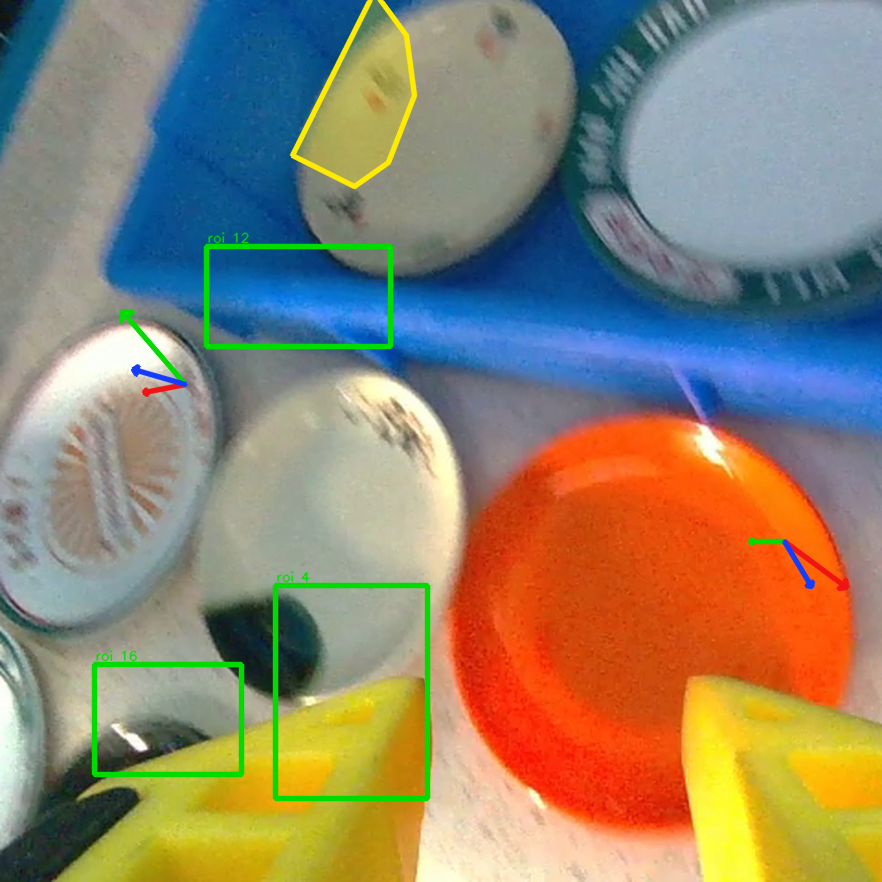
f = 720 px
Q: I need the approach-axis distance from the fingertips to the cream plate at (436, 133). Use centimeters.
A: 33.3 cm
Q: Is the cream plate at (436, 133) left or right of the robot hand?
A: left
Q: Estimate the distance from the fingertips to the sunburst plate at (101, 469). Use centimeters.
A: 40.6 cm
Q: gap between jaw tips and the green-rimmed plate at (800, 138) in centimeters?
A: 28.0 cm
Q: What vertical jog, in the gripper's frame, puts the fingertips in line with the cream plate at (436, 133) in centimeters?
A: up by 5.5 cm
